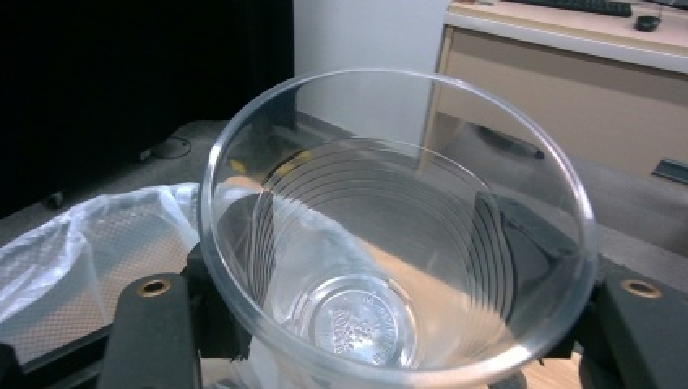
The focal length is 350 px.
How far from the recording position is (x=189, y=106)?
1741 mm

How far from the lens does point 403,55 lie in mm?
1478

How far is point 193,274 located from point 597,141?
1486 millimetres

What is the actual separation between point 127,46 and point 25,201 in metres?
0.682

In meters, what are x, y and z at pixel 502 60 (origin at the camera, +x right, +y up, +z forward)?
(0.579, 0.489, 1.270)

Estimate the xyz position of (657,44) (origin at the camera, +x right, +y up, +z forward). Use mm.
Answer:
(917, 439, 1019)

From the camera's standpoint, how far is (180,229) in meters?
0.250

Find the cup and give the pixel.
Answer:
[390,243]

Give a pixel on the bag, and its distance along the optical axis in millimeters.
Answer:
[73,243], 221 millimeters

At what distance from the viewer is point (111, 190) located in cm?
156.6

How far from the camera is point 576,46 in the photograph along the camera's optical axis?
1.105 metres

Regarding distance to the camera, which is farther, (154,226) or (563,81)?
(563,81)

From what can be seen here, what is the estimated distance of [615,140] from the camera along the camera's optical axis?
118.5cm

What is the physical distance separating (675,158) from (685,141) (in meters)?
0.057

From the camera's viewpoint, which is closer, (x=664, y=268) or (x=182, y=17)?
(x=664, y=268)

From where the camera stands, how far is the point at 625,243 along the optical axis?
1400mm

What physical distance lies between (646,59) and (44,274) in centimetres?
141.5

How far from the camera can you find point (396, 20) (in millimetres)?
1414

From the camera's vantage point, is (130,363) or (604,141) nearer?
(130,363)
